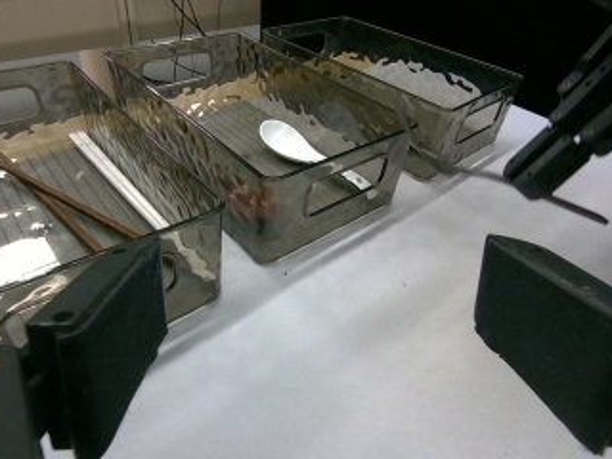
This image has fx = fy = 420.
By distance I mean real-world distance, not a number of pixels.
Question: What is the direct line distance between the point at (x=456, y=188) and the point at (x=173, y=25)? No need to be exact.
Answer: 105 centimeters

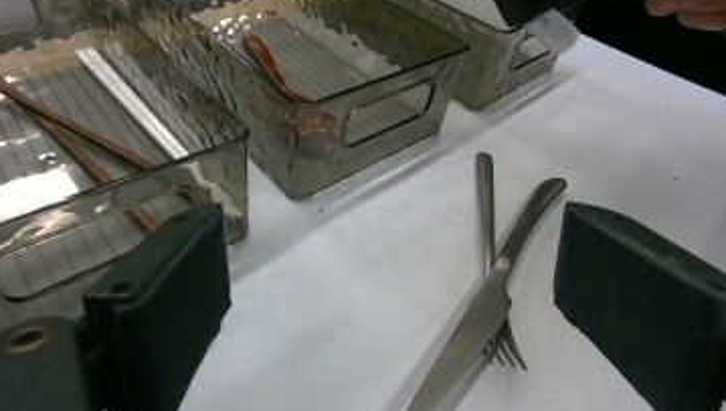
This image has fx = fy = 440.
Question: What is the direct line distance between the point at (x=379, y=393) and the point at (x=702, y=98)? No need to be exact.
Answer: 50 centimeters

